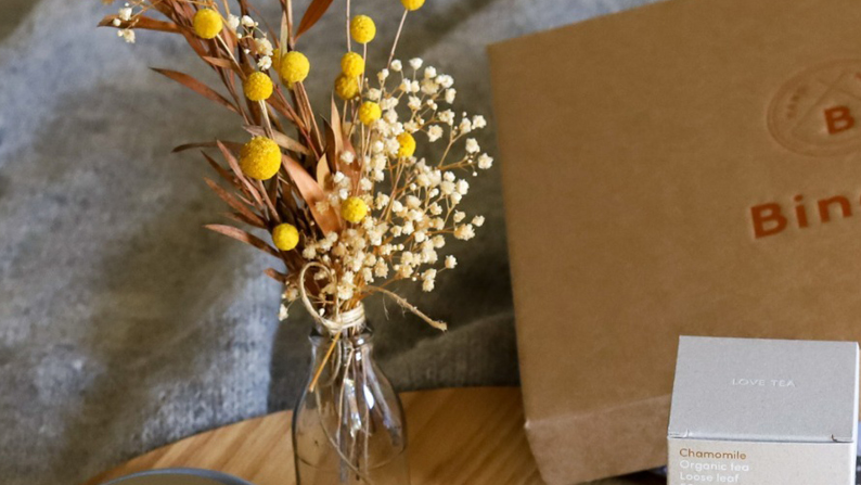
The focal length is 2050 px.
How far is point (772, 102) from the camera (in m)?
1.023
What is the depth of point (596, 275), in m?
0.978
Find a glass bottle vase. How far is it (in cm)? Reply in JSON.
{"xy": [355, 450], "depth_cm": 93.2}
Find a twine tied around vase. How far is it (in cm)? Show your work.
Location: (355, 309)
Endpoints: (298, 294), (446, 326)
Apparent size = √((446 − 298)² + (326 − 294)²) = 151 px
Physical size ≈ 6.3 cm
Distance = focal length × physical size ÷ apparent size = 2050 × 6.3 ÷ 151 = 85.5 cm
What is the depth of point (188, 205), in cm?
126.8
